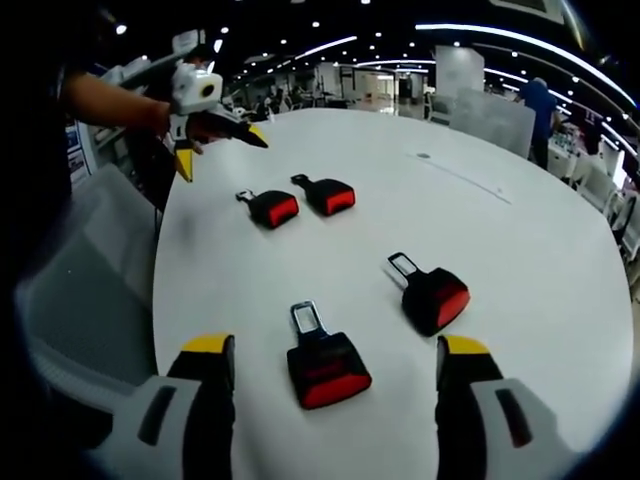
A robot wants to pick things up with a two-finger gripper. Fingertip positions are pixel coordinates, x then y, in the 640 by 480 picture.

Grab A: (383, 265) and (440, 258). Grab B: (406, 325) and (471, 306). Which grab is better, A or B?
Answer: B

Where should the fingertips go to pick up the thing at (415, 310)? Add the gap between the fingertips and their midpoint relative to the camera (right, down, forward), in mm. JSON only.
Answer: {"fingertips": [[424, 264], [444, 342]], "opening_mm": 85, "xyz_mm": [94, 47, 167]}

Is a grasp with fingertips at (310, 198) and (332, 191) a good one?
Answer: No

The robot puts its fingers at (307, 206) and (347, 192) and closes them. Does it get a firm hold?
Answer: Yes

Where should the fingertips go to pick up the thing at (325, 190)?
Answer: [[317, 217], [359, 198]]

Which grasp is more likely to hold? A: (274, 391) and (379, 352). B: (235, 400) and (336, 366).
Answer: A

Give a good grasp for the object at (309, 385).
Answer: [[280, 379], [367, 349]]

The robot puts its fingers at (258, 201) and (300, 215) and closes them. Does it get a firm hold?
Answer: Yes

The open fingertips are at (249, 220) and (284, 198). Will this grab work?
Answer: Yes

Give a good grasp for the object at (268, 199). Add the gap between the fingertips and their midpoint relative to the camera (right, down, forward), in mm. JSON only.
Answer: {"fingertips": [[254, 226], [301, 203]], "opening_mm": 76, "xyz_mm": [-68, -43, 286]}

